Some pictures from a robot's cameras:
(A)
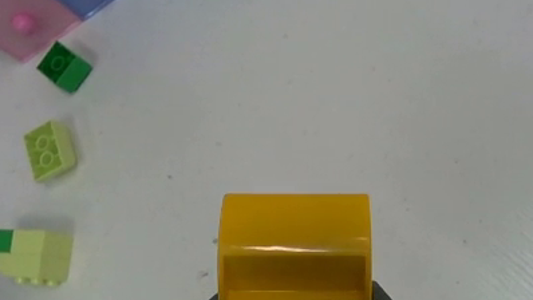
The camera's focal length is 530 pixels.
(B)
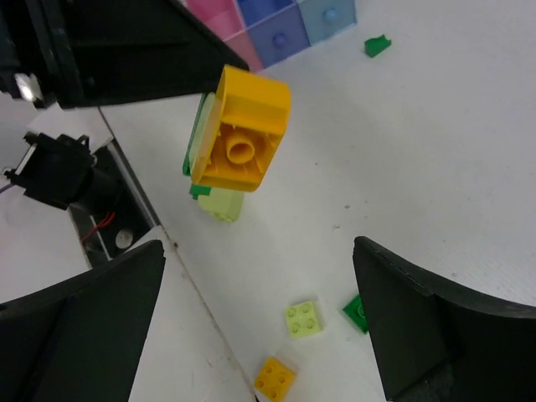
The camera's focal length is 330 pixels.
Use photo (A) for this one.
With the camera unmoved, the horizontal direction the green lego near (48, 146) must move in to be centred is right.
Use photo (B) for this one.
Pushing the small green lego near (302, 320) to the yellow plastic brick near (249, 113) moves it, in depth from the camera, closer
